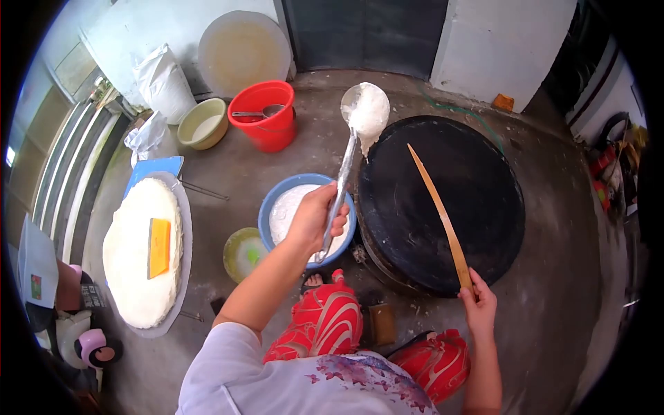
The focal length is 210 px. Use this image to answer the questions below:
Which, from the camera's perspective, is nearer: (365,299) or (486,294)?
(486,294)

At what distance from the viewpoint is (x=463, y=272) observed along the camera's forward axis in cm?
33.8

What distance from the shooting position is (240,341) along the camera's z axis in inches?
8.74

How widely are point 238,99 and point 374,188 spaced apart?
2.364 ft

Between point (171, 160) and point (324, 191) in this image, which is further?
point (171, 160)

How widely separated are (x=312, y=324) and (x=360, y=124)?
392 mm

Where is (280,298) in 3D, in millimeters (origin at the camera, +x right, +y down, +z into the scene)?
(-78, 161, 300)

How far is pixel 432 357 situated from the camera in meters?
0.325

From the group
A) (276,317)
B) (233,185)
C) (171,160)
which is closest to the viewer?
(171,160)

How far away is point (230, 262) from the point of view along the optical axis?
2.408ft

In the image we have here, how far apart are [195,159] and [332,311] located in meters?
1.143

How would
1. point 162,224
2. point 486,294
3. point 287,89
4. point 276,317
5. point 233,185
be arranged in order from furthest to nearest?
point 233,185 → point 287,89 → point 276,317 → point 162,224 → point 486,294

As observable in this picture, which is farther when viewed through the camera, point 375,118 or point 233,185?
point 233,185

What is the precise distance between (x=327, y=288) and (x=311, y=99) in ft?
3.538

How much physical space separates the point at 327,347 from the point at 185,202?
1.768 ft

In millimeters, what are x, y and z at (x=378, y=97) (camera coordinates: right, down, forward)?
(94, -193, 377)

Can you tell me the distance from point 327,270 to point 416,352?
18.74 inches

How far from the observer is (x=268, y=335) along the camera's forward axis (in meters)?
0.682

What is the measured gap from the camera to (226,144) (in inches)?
42.16

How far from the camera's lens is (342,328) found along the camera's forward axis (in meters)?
0.338

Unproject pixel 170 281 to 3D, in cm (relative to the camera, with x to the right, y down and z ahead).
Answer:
(-42.0, 22.4, 40.6)

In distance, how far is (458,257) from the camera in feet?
1.148

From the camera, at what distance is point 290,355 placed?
13.52 inches
